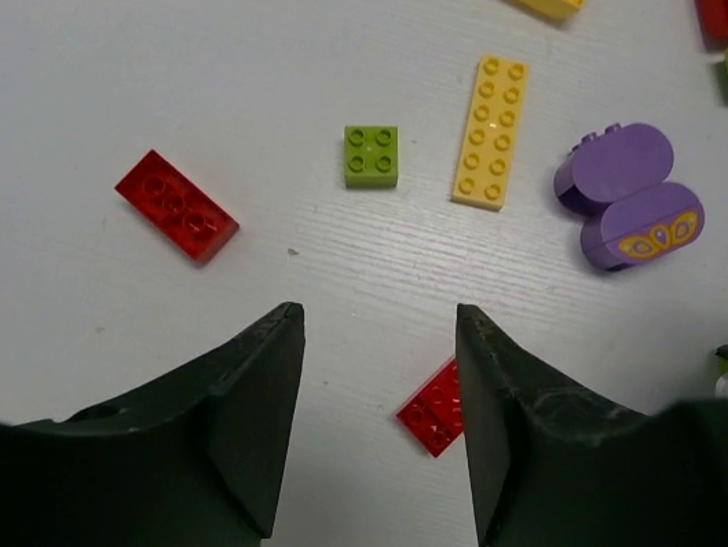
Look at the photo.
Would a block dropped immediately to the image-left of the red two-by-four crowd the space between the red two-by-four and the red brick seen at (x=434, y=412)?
No
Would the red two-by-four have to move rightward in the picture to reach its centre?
Yes
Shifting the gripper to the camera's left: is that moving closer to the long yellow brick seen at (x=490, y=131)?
No
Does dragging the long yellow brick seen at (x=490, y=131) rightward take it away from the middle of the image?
Yes
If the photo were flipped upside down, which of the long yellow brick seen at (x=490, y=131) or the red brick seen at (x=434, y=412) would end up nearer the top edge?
The red brick
